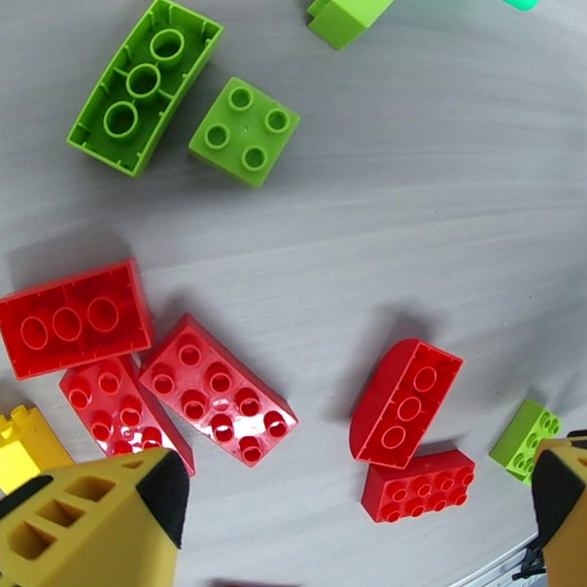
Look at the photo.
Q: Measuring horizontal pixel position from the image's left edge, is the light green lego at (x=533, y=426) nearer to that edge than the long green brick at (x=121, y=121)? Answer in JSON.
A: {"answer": "no"}
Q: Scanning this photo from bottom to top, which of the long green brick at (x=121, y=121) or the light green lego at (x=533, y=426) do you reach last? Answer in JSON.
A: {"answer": "the long green brick"}
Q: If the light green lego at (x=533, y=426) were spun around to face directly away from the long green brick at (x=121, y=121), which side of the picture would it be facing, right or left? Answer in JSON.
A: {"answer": "right"}
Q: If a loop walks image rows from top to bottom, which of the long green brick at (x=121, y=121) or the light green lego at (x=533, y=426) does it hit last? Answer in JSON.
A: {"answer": "the light green lego"}
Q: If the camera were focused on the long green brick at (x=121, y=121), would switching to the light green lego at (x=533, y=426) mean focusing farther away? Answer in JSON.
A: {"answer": "yes"}
